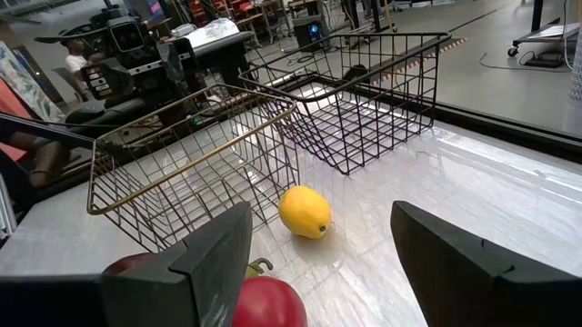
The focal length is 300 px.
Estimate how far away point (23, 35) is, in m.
4.415
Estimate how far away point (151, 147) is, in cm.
72.9
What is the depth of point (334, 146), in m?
0.471
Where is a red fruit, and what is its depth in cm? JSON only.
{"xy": [269, 305], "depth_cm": 19.4}
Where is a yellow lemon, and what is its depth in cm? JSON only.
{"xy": [304, 207], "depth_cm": 30.2}
